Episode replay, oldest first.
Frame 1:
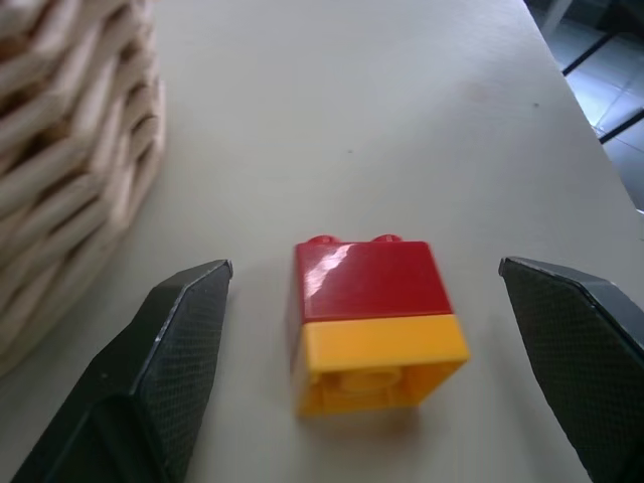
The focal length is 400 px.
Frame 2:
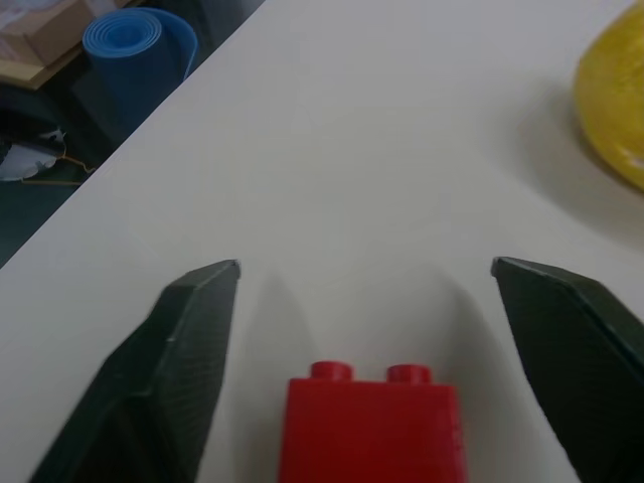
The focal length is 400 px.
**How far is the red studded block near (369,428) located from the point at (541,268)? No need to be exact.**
0.05 metres

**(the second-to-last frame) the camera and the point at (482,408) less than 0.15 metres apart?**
yes

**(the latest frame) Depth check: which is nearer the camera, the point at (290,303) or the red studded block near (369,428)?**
the red studded block near (369,428)

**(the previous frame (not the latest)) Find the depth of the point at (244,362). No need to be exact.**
0.10 metres

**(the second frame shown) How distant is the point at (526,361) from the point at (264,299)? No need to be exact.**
0.07 metres

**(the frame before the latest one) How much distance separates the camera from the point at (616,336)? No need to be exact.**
0.06 metres

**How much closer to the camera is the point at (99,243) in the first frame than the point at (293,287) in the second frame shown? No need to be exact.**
0.03 metres

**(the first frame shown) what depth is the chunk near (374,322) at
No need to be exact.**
0.08 metres

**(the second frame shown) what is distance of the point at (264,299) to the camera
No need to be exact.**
0.12 metres

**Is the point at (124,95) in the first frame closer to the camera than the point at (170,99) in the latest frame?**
yes

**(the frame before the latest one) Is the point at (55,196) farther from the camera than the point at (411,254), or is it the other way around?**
the point at (411,254)

